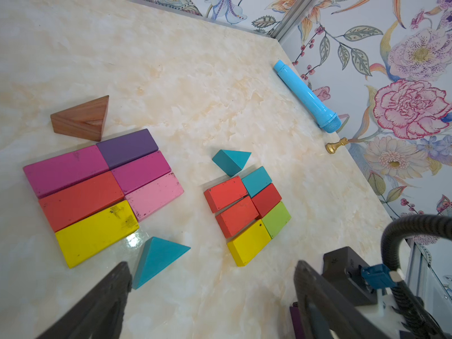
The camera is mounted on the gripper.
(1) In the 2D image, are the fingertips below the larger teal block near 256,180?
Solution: yes
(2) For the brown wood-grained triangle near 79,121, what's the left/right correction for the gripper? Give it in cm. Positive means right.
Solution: -13.1
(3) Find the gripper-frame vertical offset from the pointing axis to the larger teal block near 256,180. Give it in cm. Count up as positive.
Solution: -6.8
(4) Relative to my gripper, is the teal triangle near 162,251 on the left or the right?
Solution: left
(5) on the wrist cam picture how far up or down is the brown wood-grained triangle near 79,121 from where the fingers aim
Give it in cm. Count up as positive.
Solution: 3.9
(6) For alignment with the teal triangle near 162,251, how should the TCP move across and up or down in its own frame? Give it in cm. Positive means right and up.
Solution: -4.7, -5.8
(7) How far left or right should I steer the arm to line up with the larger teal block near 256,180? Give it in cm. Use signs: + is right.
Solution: 6.8
